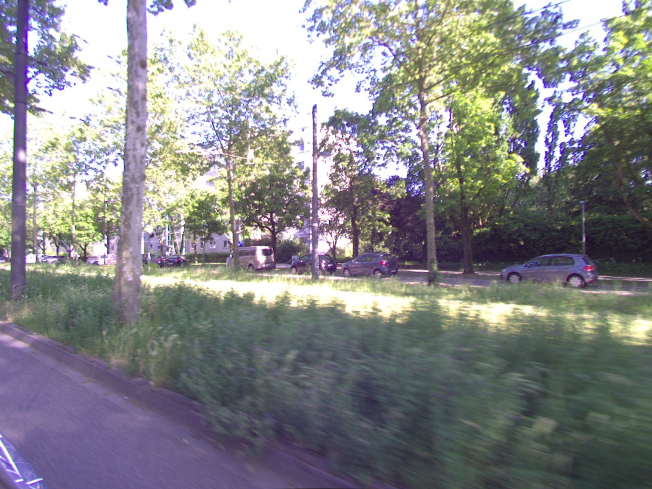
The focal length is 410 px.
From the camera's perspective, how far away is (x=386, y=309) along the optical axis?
944 centimetres

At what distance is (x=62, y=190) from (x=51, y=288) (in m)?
46.9

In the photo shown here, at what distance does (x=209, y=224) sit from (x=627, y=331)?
38731 millimetres

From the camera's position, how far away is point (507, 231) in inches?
1158

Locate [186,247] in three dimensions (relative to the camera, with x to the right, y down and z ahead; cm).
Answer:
(-2660, 62, 7753)

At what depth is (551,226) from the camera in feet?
92.5

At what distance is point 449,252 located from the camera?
110ft

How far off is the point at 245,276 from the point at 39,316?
1066 cm

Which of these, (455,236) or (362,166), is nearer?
(362,166)

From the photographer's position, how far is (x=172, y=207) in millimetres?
53935

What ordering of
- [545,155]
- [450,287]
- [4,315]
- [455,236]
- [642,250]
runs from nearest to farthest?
[4,315], [450,287], [642,250], [545,155], [455,236]

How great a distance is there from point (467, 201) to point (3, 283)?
2091 centimetres

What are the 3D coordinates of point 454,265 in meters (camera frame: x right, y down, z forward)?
(9.96, 1.56, 31.63)

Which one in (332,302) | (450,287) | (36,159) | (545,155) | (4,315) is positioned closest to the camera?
(4,315)

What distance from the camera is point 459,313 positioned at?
28.6ft

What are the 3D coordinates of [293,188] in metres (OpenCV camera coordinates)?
(-2.75, -4.61, 34.70)

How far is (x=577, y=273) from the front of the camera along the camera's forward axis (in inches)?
724

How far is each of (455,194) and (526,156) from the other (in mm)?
11386

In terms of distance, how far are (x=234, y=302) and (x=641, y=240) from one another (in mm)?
26674

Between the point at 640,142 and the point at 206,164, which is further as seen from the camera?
the point at 206,164

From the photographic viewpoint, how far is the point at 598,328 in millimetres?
6923

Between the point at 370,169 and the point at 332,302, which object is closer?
the point at 332,302

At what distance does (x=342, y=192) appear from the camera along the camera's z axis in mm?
30564
